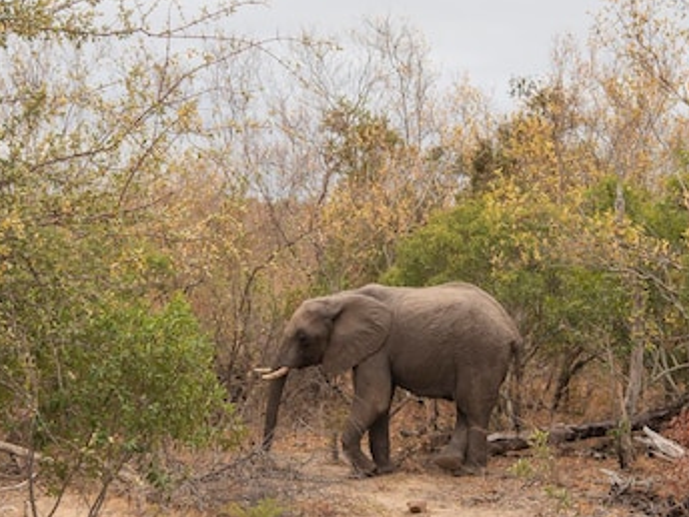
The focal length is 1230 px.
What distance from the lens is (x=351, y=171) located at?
25.0m

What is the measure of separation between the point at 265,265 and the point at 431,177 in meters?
8.81

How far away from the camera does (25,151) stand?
7.55 metres

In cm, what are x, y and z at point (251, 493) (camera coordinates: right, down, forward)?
(-95, 241, 1276)

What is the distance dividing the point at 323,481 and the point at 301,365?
7.12ft

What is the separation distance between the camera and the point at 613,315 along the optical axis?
15.7 metres

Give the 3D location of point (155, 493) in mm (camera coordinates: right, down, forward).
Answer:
(-1886, 2350, 12479)

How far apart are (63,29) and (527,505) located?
7766mm

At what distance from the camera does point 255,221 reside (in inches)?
928

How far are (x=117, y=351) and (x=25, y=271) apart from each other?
123cm

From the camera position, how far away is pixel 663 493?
1216 cm

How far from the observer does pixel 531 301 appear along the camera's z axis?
17.7m

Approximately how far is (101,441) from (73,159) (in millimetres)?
1861

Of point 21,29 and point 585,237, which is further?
point 585,237

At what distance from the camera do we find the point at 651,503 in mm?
12075

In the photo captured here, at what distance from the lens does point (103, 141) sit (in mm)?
7754

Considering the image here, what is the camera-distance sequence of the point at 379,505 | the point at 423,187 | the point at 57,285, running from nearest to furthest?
the point at 57,285 < the point at 379,505 < the point at 423,187

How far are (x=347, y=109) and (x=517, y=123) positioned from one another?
12.3 feet

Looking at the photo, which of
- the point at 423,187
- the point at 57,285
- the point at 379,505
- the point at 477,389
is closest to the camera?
the point at 57,285

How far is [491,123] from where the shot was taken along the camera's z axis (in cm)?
2796

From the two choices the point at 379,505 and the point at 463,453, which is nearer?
the point at 379,505

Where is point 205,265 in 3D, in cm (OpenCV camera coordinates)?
(-132, 7, 1182)

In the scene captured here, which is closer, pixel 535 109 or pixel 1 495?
pixel 1 495
